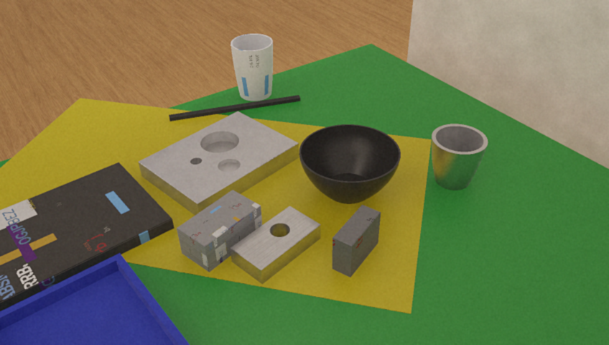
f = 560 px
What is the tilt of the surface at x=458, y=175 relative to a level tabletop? 78 deg
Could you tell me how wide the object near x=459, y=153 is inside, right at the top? 0.06 meters
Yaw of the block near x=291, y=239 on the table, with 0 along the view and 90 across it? 43 deg
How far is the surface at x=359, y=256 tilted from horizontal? 90 deg
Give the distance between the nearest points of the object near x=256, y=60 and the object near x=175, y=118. 0.01 meters
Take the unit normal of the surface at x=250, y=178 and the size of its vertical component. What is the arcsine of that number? 0 deg
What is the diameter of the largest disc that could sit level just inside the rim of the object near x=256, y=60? 0.06 meters
